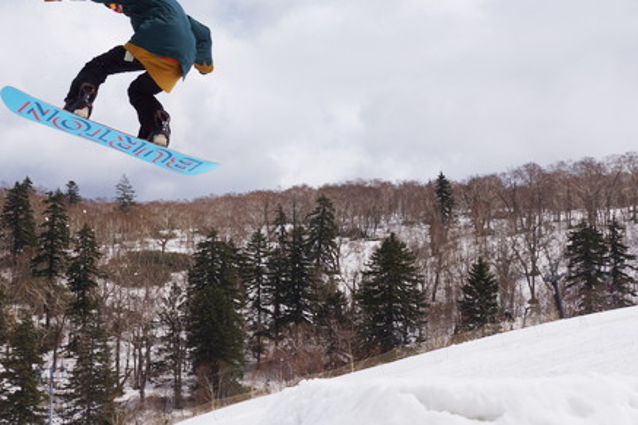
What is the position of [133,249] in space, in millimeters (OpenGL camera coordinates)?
(-19852, -3883, -66389)

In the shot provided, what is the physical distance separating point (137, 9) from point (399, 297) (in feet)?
131

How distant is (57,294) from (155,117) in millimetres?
46917

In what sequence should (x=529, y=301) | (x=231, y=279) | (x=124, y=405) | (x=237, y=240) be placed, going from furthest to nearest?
(x=237, y=240) → (x=529, y=301) → (x=231, y=279) → (x=124, y=405)

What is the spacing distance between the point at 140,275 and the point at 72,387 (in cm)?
2221

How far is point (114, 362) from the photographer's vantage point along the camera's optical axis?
51250 millimetres

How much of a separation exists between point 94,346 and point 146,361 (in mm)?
10467

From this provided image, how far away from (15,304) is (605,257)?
47.9 m

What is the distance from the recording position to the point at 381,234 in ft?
265

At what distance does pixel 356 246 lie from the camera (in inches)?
2905

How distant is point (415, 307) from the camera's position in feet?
147

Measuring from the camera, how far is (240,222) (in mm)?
76296

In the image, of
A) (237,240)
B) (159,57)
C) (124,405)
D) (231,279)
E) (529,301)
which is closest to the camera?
(159,57)

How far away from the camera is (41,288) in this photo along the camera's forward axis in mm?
48266

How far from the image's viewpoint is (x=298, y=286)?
167ft

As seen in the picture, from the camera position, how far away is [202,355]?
1650 inches

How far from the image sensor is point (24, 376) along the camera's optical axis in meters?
33.6

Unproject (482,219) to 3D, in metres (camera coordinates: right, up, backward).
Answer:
(18.26, -0.70, -72.35)

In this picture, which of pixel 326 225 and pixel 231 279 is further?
pixel 326 225

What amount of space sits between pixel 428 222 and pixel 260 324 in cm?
3276

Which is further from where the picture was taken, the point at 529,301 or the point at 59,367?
the point at 529,301

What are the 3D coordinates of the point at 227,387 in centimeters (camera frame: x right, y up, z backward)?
(-589, -1103, -4055)

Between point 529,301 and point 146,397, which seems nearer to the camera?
point 146,397
